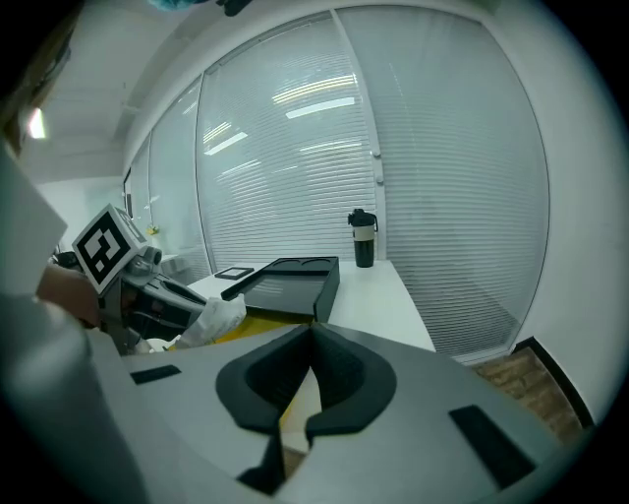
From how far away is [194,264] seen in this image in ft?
3.296

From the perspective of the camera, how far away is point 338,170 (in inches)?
21.75

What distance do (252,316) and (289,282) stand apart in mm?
113

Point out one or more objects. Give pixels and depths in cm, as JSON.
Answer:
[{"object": "wad", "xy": [217, 316], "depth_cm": 14.7}]

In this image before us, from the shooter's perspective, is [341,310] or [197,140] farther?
[197,140]

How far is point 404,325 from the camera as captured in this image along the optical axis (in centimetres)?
22.9

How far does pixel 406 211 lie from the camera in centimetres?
51.8

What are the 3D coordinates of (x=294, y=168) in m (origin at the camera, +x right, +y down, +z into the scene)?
(-0.089, -0.357, 0.601)

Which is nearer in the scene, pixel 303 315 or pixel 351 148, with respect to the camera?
pixel 303 315

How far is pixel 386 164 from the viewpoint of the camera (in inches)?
19.58

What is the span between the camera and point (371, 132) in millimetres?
465

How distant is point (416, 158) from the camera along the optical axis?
1.490 ft

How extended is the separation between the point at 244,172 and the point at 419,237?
2.863 ft

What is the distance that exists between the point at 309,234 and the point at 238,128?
2.345 feet

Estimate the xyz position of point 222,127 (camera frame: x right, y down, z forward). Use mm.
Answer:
(-548, -731, 648)

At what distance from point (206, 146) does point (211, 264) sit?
789 millimetres

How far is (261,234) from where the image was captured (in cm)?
73.2

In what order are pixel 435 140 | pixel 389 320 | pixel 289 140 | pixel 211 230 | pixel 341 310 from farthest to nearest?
pixel 211 230, pixel 289 140, pixel 435 140, pixel 341 310, pixel 389 320
